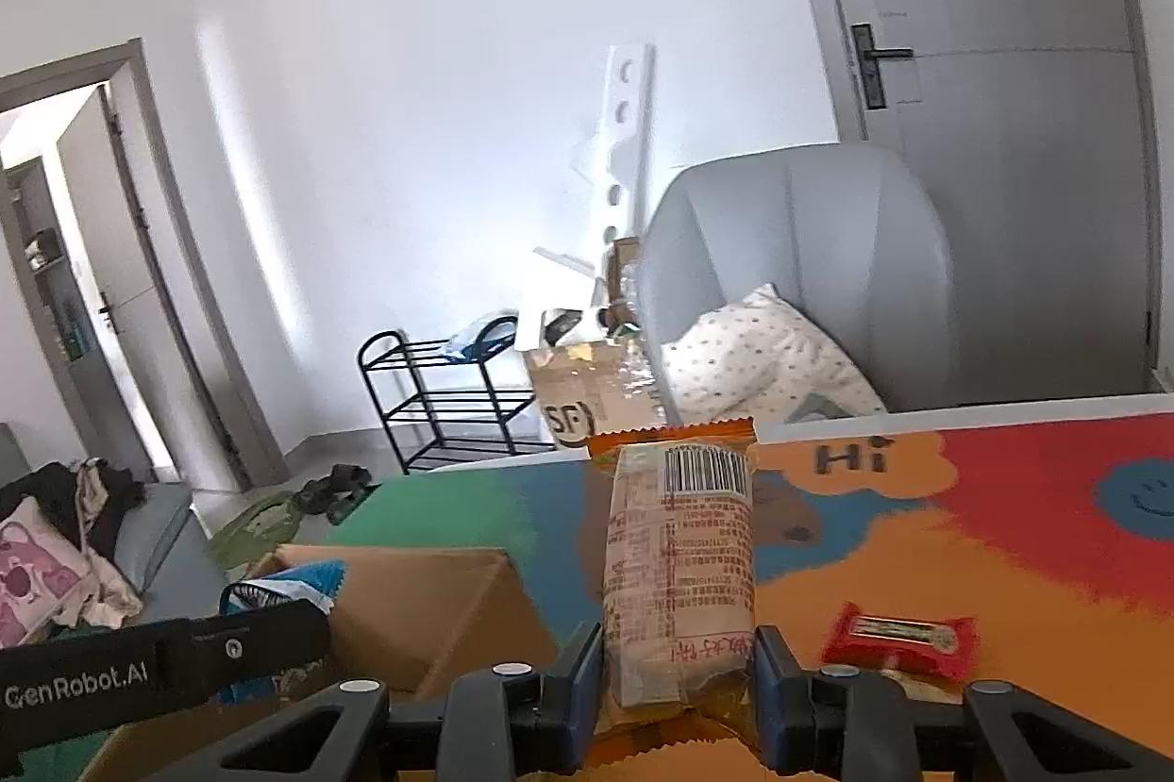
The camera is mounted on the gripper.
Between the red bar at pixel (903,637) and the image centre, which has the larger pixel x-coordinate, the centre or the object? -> the object
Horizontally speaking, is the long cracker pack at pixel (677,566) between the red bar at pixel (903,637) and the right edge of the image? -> no
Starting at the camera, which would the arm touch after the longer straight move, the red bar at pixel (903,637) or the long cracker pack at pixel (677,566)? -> the red bar
